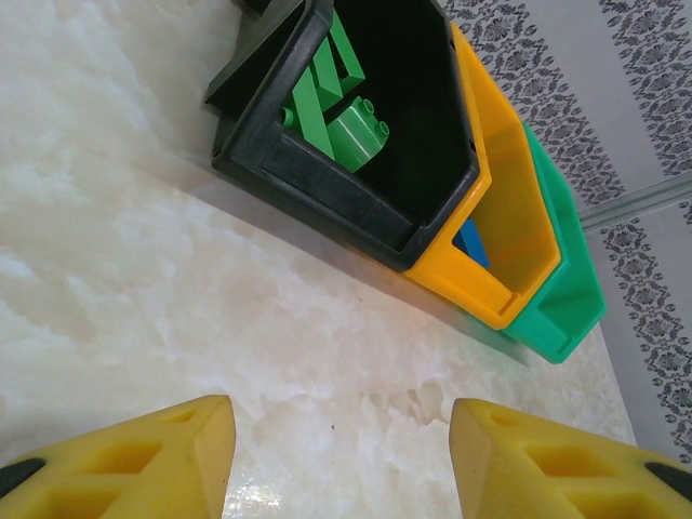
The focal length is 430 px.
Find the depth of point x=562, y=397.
0.454 metres
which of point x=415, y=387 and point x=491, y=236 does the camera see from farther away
point x=491, y=236
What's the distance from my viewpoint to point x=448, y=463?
0.254 metres
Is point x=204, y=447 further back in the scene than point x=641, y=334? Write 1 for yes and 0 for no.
0
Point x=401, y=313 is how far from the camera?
0.271 metres
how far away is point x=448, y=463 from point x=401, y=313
0.094 metres
